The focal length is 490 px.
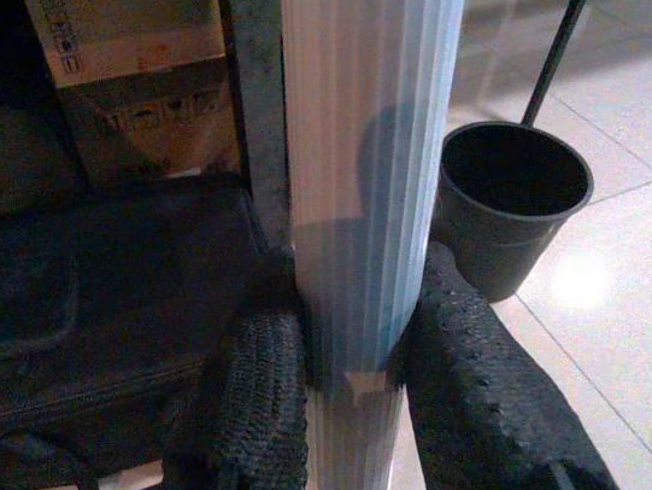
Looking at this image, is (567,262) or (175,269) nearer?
(175,269)

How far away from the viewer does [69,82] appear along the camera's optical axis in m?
0.672

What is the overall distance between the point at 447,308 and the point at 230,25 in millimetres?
618

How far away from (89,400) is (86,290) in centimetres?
16.7

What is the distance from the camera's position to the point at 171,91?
80.2 cm

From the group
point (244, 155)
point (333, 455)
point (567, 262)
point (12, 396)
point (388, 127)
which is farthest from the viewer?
point (567, 262)

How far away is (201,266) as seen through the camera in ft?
2.356

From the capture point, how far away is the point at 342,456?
0.104 meters

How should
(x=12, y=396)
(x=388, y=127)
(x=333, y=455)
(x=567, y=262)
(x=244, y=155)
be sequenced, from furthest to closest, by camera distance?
1. (x=567, y=262)
2. (x=244, y=155)
3. (x=12, y=396)
4. (x=333, y=455)
5. (x=388, y=127)

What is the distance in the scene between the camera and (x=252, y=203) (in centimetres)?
81.2

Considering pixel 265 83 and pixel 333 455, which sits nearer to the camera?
pixel 333 455

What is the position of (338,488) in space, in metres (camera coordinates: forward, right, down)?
(0.112, 0.003, 0.055)

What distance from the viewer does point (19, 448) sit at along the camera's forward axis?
1.981 feet

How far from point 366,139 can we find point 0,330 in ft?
2.436

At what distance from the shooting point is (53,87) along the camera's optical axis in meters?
0.677

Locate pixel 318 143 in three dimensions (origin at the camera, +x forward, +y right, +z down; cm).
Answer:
(6.3, -0.1, -1.3)

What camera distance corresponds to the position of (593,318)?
3.168ft

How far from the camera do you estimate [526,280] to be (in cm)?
101.9

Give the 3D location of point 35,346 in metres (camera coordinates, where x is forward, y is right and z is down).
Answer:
(0.628, -0.380, 0.133)

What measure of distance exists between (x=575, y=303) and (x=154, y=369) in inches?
31.62

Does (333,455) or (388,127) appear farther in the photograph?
(333,455)

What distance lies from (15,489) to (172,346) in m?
0.356

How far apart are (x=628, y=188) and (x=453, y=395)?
1353mm
